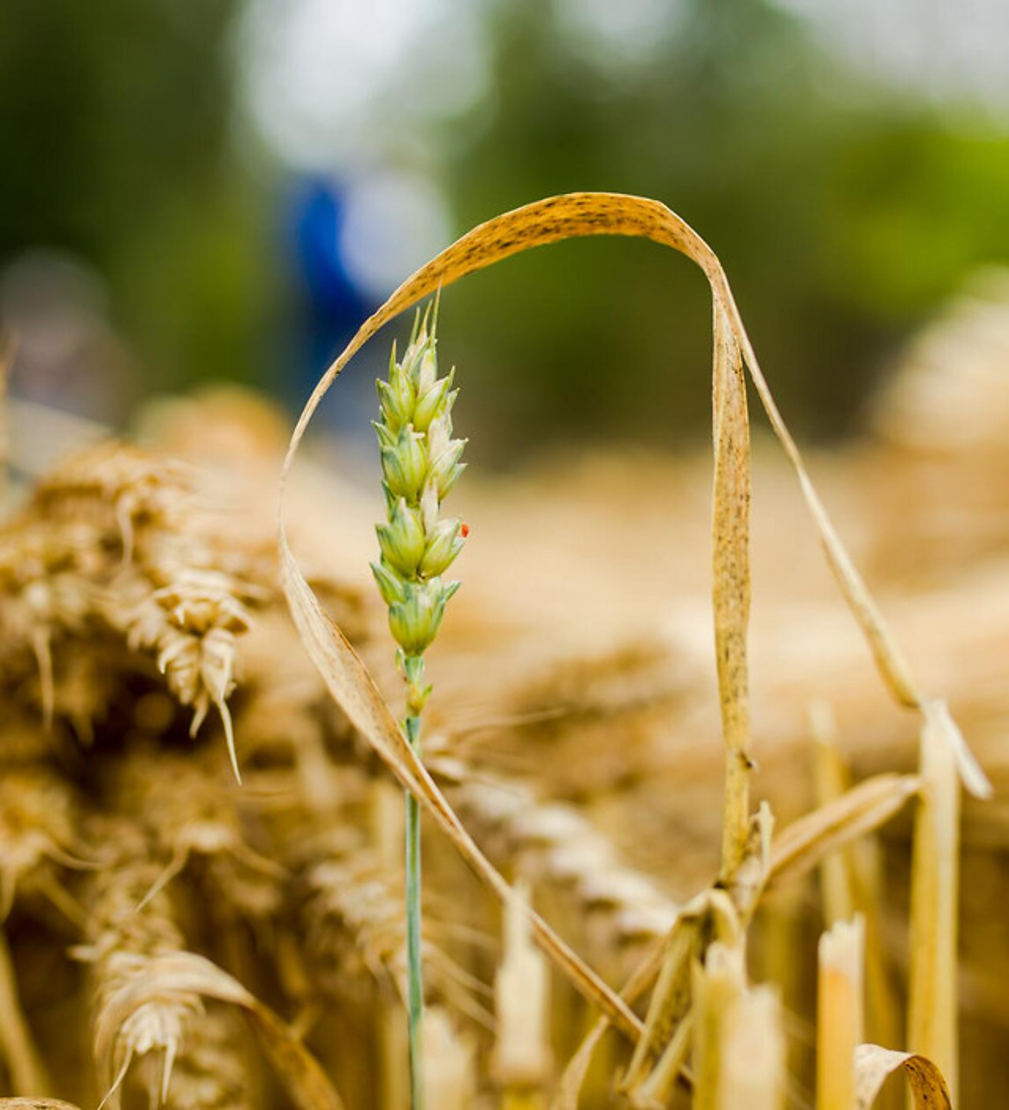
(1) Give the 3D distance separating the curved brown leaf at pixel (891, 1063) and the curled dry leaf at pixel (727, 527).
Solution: 90mm.
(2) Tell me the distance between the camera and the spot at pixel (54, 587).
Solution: 286mm.
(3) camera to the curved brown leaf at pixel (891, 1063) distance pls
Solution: 232mm.
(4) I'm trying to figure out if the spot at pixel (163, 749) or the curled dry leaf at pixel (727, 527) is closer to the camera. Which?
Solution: The curled dry leaf at pixel (727, 527).
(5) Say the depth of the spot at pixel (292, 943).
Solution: 317mm.
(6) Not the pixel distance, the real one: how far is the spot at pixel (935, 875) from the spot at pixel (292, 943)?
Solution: 138mm.
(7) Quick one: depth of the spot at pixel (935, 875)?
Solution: 276mm.
